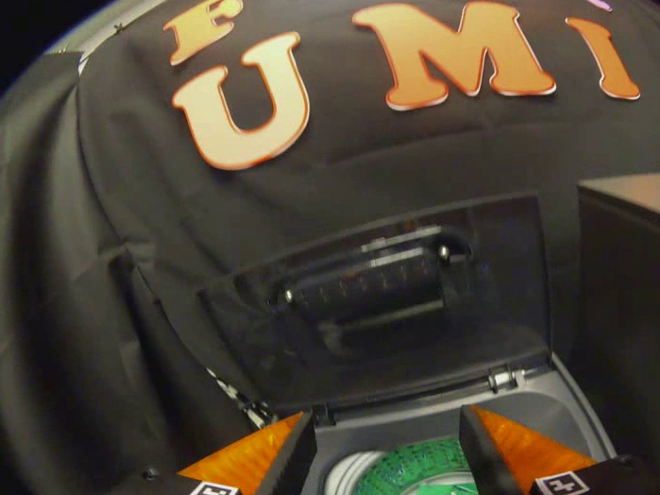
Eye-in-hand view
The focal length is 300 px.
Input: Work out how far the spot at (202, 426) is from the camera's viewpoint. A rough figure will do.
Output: About 643 mm from the camera.
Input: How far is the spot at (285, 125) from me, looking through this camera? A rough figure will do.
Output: Roughly 559 mm from the viewpoint.
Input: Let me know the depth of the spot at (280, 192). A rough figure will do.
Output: 626 mm from the camera.
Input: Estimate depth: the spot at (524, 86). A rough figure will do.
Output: Approximately 434 mm.
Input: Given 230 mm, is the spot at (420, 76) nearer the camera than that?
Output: no
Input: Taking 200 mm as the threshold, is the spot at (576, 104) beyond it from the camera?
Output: yes
